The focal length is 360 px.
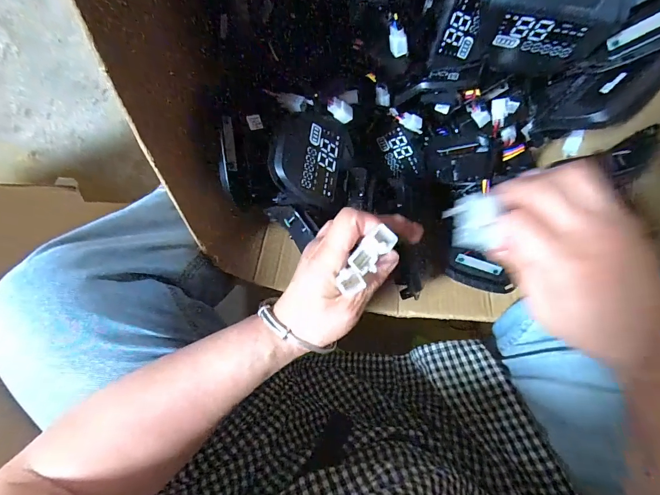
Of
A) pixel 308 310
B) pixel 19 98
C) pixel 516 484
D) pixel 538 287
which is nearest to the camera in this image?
pixel 538 287

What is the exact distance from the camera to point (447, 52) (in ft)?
1.419

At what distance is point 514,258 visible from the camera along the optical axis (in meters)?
0.221

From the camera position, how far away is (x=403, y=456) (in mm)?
316

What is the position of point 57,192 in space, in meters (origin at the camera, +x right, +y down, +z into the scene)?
(-0.283, -0.057, 0.376)

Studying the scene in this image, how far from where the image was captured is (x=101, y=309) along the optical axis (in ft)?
0.923

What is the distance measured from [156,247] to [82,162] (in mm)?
473

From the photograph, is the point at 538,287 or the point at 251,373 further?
the point at 251,373

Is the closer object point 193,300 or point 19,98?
point 193,300

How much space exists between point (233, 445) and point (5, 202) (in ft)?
0.962

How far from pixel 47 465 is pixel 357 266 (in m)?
0.238

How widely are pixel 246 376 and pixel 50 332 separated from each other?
0.144 meters

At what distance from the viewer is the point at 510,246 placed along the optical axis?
0.219m

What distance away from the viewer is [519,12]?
33.4cm

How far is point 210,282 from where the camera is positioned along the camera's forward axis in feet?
1.249

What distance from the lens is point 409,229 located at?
290mm

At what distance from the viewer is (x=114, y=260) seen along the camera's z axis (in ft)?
1.028

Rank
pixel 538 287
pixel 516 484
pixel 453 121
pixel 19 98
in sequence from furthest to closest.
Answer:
pixel 19 98
pixel 453 121
pixel 516 484
pixel 538 287

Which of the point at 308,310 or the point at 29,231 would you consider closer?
the point at 308,310

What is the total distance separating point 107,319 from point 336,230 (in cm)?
19.2

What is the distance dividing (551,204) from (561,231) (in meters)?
0.016

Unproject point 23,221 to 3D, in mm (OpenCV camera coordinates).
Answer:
(-284, -24, 337)

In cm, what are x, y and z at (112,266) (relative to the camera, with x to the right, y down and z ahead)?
(-18.5, 1.6, 30.8)
